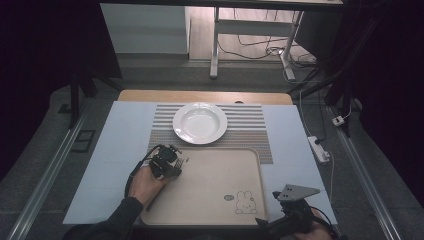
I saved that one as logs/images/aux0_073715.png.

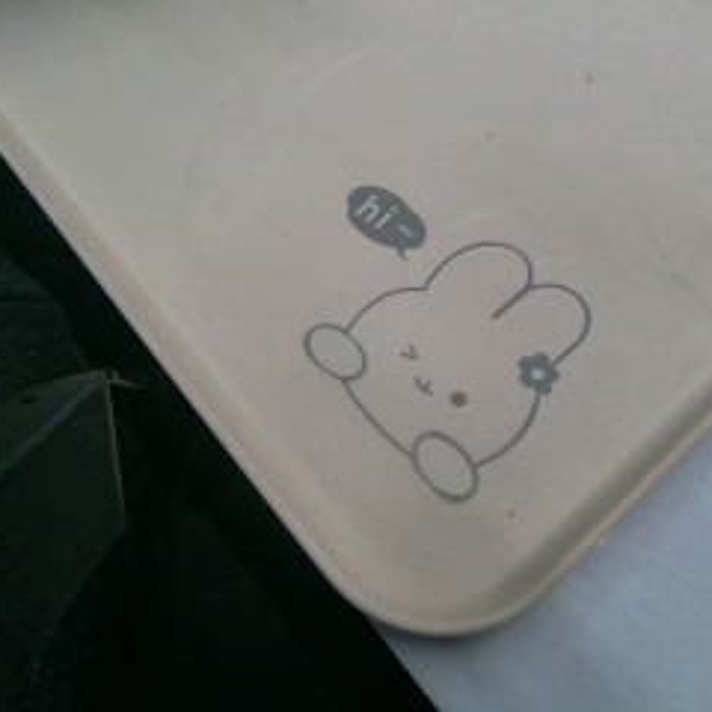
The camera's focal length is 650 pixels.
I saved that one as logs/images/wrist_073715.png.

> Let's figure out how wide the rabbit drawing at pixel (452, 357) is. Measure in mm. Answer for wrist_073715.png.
Approx. 68 mm
